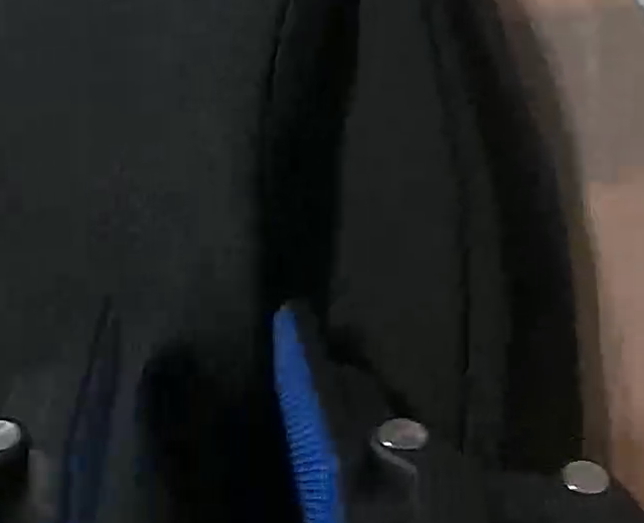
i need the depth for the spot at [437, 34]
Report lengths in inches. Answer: 6.0 inches
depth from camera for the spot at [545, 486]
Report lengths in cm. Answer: 7.7 centimeters
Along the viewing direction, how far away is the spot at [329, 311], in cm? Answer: 13.5 centimeters
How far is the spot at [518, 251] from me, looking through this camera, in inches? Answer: 5.5 inches
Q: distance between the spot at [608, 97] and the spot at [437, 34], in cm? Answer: 5.1 centimeters
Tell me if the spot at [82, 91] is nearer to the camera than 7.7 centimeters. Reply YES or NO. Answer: NO
